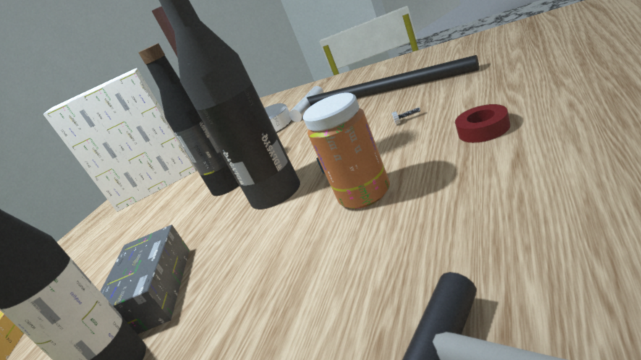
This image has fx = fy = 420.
The z-distance from the camera to the hammer at (x=389, y=83) is 0.728 m.
Taking point (x=236, y=66) as the reference, point (x=310, y=33) is farther away by 1.836 m.
Between the box at (x=121, y=139) and the bottle at (x=188, y=124), the greater distance from the camera belongs to the box.
Point (x=333, y=350) lies at roughly 0.313 m from the camera.
The z-distance from the camera to point (x=639, y=304) is 0.253 m.
Of point (x=151, y=276) and point (x=181, y=139), the one farther from the camera is point (x=181, y=139).
